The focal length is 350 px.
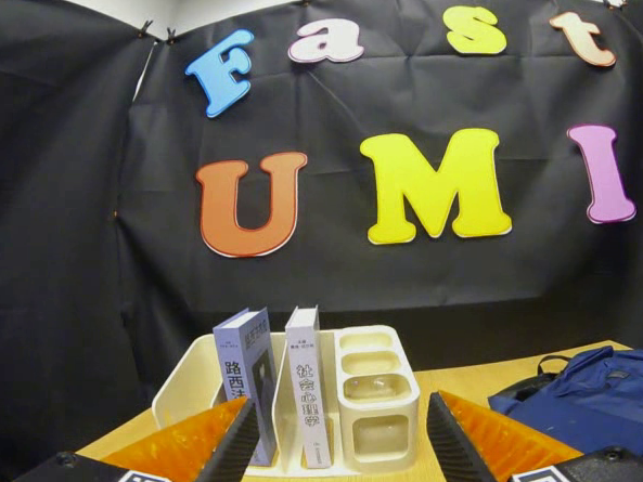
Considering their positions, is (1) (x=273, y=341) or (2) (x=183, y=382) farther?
(1) (x=273, y=341)

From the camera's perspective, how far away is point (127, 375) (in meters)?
0.80

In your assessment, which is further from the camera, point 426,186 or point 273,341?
point 426,186

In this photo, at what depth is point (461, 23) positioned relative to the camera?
755mm

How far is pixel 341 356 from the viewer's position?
0.45 meters

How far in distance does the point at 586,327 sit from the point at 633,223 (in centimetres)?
32.6

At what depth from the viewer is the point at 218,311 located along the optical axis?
32.76 inches

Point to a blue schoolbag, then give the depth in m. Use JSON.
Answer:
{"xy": [608, 398], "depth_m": 0.288}

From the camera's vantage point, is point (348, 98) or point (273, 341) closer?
point (273, 341)

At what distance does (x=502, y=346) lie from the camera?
2.292ft

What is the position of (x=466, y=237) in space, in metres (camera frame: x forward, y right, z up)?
(0.739, 0.333, 0.011)

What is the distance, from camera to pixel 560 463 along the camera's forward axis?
58 mm

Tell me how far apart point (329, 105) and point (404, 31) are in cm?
37.0

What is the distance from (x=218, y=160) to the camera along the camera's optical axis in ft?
2.90

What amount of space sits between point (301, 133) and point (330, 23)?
0.46 metres

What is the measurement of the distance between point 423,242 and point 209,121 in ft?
2.31

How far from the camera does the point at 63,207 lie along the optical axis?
2.363ft

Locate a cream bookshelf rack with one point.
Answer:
(377, 398)

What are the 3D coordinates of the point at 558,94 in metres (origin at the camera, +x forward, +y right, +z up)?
(0.659, 0.609, 0.448)
